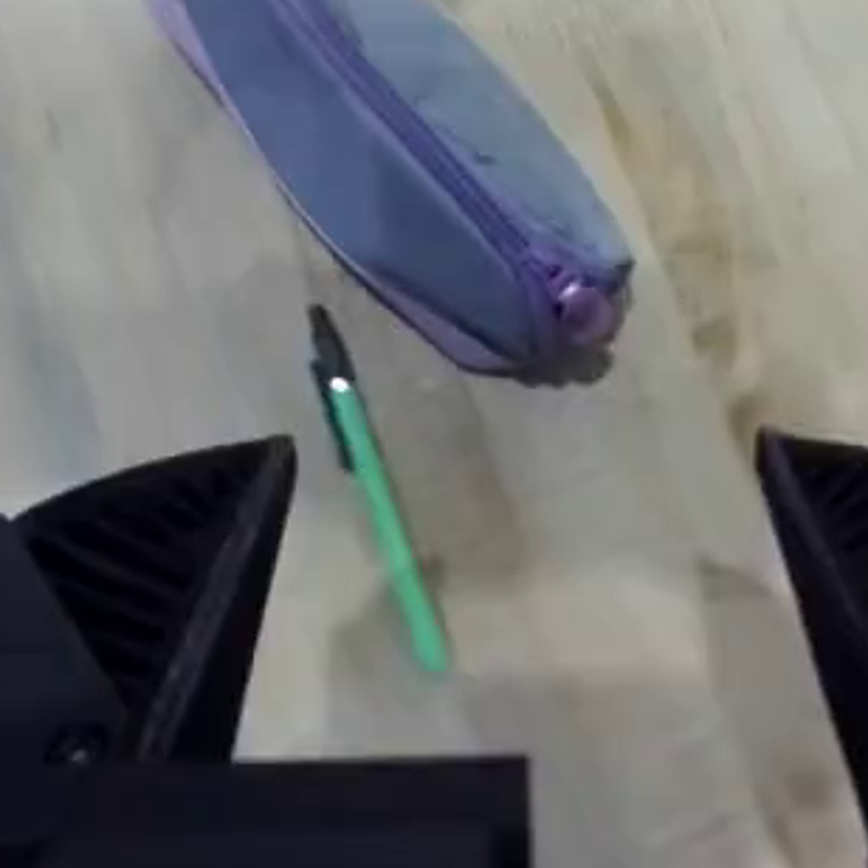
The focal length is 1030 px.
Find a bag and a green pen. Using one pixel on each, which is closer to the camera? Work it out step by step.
Bag: pixel (435, 187), depth ≈ 32.4 cm
Green pen: pixel (362, 457), depth ≈ 39.4 cm
Depths: 32.4 < 39.4
Closer: bag
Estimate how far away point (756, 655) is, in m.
0.395
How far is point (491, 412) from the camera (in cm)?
40.6
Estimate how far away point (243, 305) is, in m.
0.408
